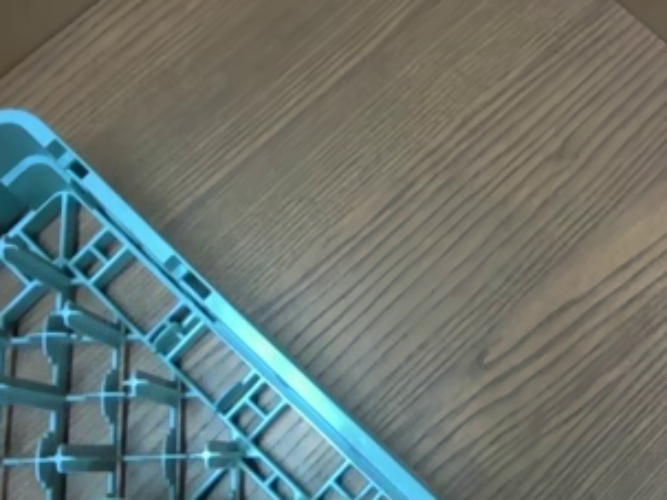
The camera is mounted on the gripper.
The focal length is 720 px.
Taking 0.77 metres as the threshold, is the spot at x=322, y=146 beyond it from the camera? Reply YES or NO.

NO

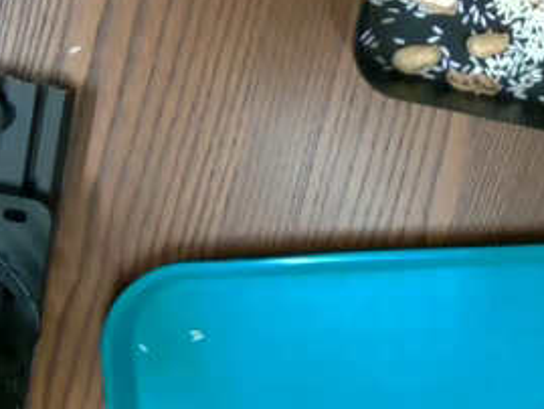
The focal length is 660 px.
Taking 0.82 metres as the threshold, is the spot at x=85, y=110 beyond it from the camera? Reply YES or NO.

NO

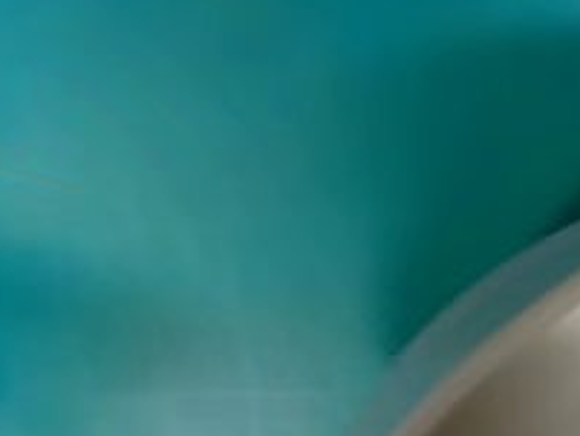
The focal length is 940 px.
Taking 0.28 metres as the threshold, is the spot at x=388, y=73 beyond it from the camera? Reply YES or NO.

NO

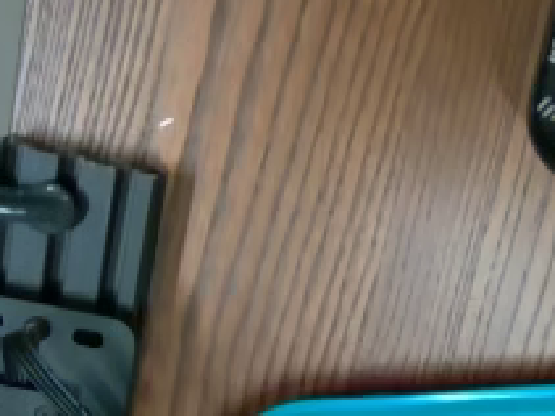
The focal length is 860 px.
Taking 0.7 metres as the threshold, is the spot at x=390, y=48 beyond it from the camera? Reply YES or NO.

NO

